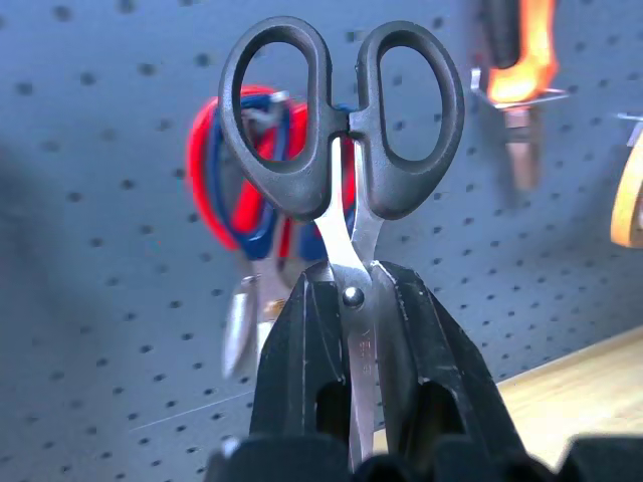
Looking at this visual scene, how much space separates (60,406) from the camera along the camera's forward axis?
24.0 centimetres

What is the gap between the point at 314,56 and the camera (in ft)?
0.320

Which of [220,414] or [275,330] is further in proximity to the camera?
[220,414]

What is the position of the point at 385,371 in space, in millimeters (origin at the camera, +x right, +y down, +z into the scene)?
(13, 26, 80)

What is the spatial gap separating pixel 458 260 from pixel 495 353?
0.379 feet

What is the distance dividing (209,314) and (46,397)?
0.110m

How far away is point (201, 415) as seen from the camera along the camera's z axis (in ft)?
0.899

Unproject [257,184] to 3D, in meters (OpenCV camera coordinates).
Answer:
(-0.016, -0.014, 0.097)

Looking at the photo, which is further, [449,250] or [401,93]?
[449,250]

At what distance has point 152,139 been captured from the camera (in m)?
0.185

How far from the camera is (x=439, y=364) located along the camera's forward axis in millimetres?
67

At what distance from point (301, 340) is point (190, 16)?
16.1 centimetres

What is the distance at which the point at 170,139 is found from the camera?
18.7cm

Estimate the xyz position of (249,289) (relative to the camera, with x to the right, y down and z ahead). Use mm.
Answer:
(-39, 26, 218)

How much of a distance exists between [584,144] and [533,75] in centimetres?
9.0

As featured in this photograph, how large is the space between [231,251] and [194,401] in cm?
11.8

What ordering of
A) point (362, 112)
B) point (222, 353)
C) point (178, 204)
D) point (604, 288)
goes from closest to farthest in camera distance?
point (362, 112)
point (178, 204)
point (222, 353)
point (604, 288)

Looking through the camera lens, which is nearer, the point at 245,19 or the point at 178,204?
the point at 245,19

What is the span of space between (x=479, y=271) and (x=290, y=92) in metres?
0.190

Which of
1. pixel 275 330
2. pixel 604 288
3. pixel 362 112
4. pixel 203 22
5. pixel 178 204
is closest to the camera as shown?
pixel 275 330

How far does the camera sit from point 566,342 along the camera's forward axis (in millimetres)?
364

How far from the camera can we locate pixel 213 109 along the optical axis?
0.179 m

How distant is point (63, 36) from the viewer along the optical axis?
0.527ft
